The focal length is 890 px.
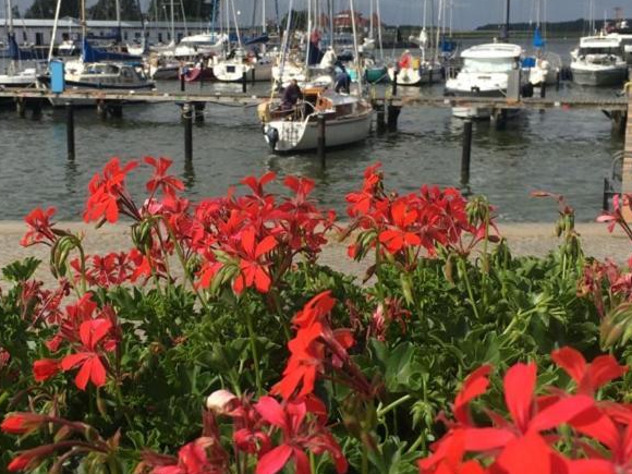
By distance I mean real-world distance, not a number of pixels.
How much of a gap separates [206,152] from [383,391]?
27.6m

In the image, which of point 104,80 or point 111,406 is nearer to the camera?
point 111,406

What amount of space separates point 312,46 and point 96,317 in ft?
130

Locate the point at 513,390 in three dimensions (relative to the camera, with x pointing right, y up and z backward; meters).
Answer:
(0.24, -0.18, -1.09)

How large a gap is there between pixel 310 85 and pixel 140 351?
31.9 m

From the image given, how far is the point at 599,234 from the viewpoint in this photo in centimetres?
924

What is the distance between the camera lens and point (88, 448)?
1573 millimetres

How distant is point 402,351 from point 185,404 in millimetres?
664

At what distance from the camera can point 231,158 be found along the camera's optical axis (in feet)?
91.1

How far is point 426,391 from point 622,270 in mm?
1298

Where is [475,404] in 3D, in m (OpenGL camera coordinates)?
(0.38, -0.40, -2.17)

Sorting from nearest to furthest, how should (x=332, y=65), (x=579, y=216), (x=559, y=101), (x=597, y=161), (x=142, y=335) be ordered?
(x=142, y=335), (x=579, y=216), (x=597, y=161), (x=559, y=101), (x=332, y=65)

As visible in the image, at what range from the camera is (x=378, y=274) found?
134 inches

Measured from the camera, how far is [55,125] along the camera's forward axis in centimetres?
3659

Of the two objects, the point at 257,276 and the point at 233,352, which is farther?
the point at 233,352

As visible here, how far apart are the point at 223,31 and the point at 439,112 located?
39.3 meters

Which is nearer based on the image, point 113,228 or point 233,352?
point 233,352

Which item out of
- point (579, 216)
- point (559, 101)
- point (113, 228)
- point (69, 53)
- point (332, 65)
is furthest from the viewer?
point (69, 53)

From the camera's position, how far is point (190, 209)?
10.7 ft

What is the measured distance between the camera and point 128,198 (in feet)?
9.34

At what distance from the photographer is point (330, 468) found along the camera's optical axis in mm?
2286

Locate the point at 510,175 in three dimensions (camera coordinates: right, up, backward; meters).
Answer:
(5.30, 1.68, -24.60)

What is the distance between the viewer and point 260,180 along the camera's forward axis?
3.06 metres
